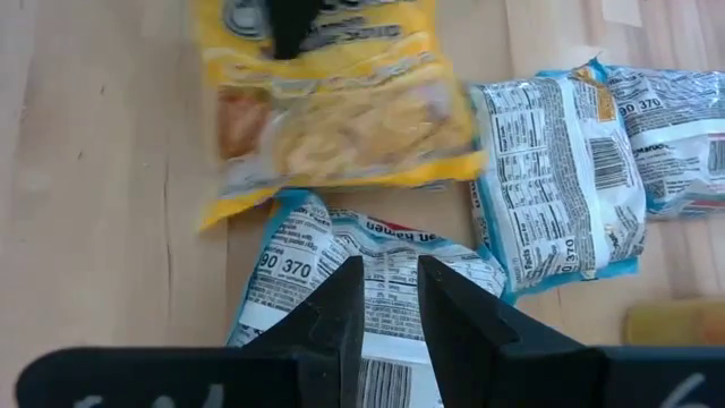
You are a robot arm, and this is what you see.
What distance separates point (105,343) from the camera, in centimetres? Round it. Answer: 16
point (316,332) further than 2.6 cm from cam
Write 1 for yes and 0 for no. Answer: 1
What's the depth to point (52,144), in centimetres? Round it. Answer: 17
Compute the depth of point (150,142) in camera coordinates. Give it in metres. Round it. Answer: 0.18
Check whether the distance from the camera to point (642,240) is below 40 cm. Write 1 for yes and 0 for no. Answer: 1
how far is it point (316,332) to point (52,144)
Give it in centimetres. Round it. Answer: 18
